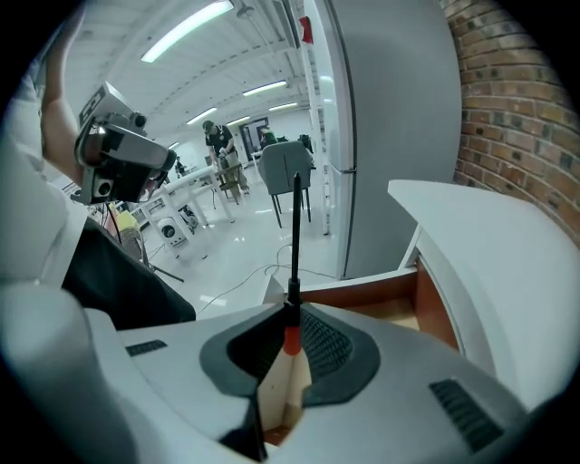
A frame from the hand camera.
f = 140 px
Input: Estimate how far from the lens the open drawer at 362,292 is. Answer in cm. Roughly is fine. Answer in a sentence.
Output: Along the camera's viewing axis, the open drawer at 362,292 is 25 cm out.
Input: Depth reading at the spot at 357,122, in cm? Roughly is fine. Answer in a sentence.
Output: From where the picture was taken, the spot at 357,122 is about 34 cm away.
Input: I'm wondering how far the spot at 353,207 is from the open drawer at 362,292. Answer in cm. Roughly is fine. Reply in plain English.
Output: Straight-line distance, the open drawer at 362,292 to the spot at 353,207: 39 cm.
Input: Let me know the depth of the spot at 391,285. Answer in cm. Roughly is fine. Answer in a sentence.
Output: In camera coordinates, the spot at 391,285 has a depth of 22 cm.
